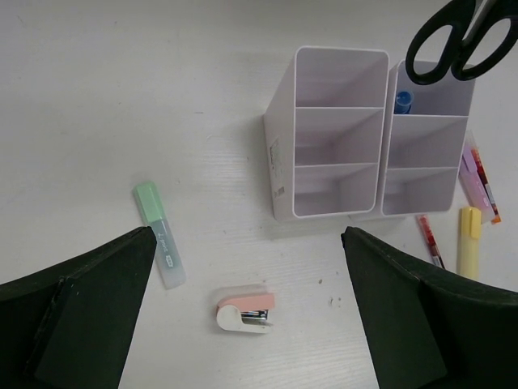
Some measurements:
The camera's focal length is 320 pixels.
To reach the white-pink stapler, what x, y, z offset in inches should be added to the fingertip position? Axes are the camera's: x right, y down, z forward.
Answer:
(-0.4, 4.1, 7.4)
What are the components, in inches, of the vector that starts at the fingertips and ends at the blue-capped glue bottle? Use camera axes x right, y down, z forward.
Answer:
(5.7, -4.4, 6.3)
